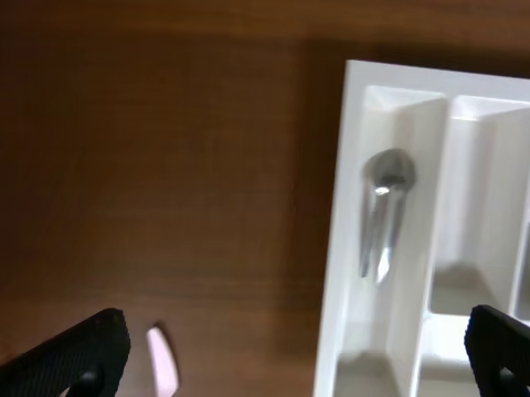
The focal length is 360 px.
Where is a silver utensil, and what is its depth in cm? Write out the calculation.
Position in the image: (391, 165)
Edge pixels: (382, 279), (393, 149)
Span in pixels = √((393 − 382)² + (279 − 149)²) = 130 px
Real span ≈ 13.4 cm
Distance from the camera = focal length × real span / span in pixels = 360 × 13.4 / 130 = 37.1 cm
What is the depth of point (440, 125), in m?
0.317
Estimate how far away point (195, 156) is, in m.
0.357
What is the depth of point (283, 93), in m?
0.353
